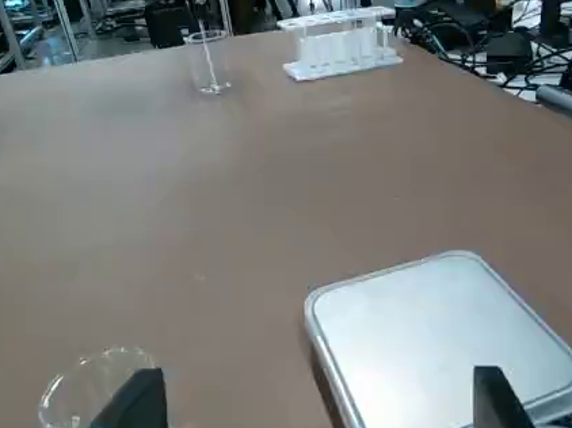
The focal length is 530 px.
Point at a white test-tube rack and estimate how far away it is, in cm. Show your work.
Pixel: (349, 48)
Endpoints: (334, 12), (344, 74)
Apparent size = √((344 - 334)² + (74 - 12)²) = 63 px
True size ≈ 11.6 cm
Distance from the camera = focal length · true size / apparent size = 530 · 11.6 / 63 = 97.6 cm
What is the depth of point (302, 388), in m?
0.35
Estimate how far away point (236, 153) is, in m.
0.71
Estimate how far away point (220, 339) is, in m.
0.40
